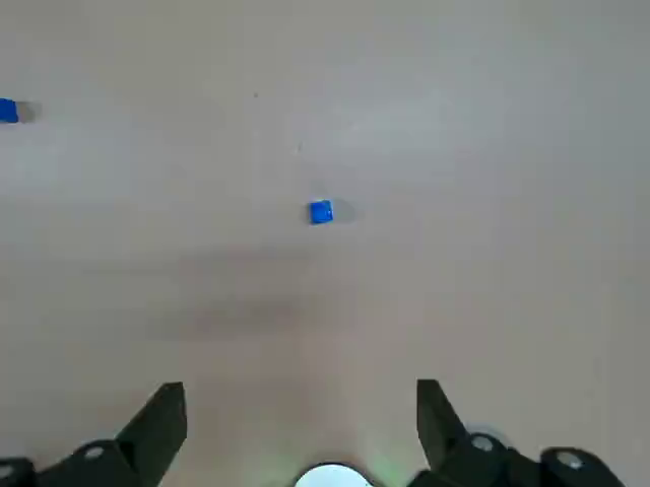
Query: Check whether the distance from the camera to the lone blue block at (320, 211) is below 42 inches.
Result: yes
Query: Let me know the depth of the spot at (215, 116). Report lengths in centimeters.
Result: It's about 60.4 centimeters away.
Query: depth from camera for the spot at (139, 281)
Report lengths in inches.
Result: 25.5 inches, roughly.
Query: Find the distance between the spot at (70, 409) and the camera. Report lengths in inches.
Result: 26.8 inches.
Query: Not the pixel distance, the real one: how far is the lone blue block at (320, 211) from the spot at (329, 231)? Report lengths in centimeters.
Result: I get 5.5 centimeters.
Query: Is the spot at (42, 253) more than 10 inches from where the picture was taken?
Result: yes
